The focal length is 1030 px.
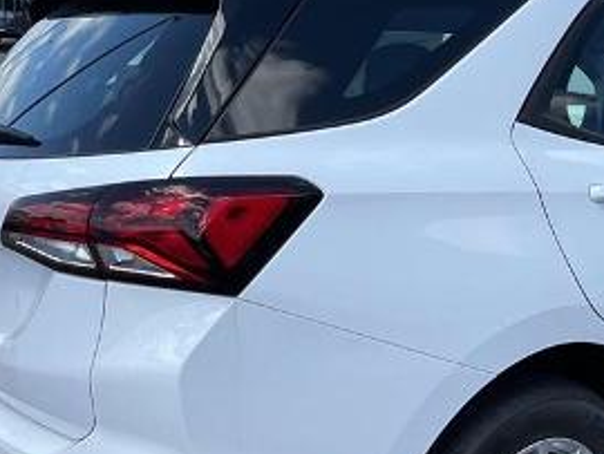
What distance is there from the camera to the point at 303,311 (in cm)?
201

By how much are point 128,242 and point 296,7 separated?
63cm

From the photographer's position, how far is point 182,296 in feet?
6.49

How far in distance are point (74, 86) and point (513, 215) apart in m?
1.04

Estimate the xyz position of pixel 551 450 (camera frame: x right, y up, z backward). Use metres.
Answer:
(0.62, -0.55, -2.48)

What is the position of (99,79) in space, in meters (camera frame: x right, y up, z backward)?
(-0.44, 0.32, -2.42)

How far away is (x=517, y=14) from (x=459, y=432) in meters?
1.00

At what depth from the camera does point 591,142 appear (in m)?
2.48

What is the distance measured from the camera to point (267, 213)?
2.00m

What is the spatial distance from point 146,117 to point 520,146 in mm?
819

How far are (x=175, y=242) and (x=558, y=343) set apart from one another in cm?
92

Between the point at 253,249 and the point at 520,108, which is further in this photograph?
the point at 520,108

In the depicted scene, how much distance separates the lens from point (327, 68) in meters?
2.22

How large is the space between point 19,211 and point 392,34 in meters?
0.87

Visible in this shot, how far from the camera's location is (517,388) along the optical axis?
2.37 m

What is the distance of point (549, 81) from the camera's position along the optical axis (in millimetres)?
2435

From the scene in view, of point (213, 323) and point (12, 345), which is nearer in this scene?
point (213, 323)

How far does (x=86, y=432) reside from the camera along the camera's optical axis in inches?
84.0

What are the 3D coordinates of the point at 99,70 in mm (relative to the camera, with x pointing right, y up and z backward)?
(-446, 348, -2458)

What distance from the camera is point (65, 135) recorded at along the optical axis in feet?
7.64
